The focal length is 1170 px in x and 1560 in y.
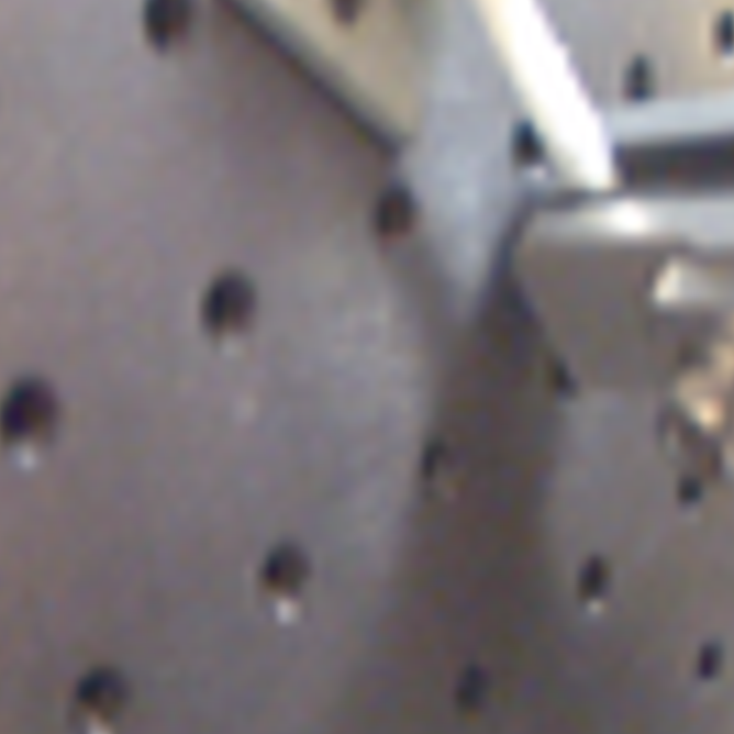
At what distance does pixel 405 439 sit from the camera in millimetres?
140

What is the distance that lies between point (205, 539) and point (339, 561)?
1.8 cm

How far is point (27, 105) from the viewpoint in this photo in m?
0.108

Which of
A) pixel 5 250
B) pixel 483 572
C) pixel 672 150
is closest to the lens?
pixel 5 250

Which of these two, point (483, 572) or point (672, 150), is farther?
point (483, 572)

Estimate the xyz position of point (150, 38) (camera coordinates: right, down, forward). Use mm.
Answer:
(-24, -27, 125)

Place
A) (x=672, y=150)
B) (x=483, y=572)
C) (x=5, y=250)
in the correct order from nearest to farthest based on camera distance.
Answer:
1. (x=5, y=250)
2. (x=672, y=150)
3. (x=483, y=572)

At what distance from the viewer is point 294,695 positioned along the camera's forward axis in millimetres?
132

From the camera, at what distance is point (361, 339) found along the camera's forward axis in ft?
0.443

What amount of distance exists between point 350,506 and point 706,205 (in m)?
0.048

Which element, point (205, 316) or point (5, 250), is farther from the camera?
point (205, 316)

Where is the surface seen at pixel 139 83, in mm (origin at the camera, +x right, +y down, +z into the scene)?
(-23, -21, 115)

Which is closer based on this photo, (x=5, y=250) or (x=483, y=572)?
(x=5, y=250)

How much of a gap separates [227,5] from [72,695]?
0.056 m

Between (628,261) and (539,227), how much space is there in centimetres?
1.4

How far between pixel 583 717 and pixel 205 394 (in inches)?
2.91

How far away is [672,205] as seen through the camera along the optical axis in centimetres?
11.8

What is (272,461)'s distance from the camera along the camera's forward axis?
0.128 m

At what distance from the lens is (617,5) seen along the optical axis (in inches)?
6.29

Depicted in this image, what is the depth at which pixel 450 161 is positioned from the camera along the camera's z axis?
142 millimetres

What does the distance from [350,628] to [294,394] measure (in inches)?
0.90

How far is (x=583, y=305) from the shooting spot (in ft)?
0.432

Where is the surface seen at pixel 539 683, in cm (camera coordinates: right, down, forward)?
(2.4, 3.3, 15.9)
